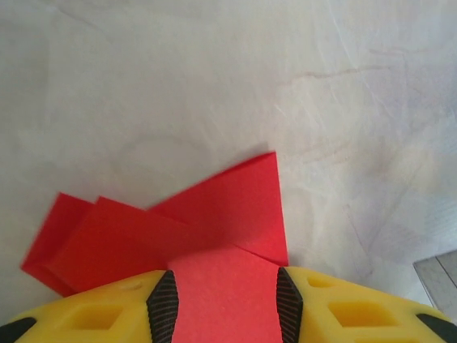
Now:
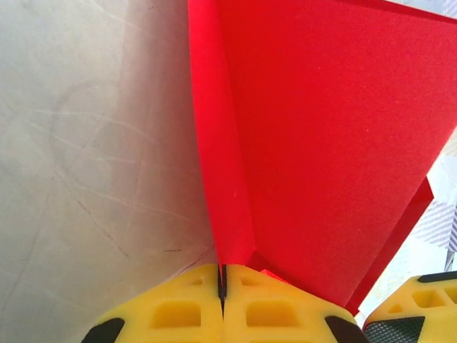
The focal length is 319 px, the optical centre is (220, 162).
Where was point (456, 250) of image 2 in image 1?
out of view
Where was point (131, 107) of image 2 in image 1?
[307, 238]
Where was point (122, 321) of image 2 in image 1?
on the gripper
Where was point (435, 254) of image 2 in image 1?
out of view
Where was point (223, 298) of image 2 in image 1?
on the gripper
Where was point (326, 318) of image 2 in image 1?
on the gripper
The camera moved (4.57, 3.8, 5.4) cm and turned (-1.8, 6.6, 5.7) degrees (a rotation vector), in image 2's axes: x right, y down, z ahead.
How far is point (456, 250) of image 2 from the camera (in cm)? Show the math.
Match in image 1: out of view, so can't triangulate
Estimated depth ≈ 54.5 cm
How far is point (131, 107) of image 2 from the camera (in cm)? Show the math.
Match in image 1: (307, 238)
Lens distortion: small
Without the rotation = (307, 238) rotated by (1.8, -6.6, -5.7) degrees = (275, 219)
Shift in x = 275 − 131 = 144 px
Pixels from centre = 275 − 220 = 55 px
Depth = (focal length × move right − pixels from centre × move ahead) ÷ shift = (319 × 4.57 − 55 × 5.4) ÷ 144 = (1457.83 − 297) ÷ 144 = 1160.83 ÷ 144 = 8.1 cm
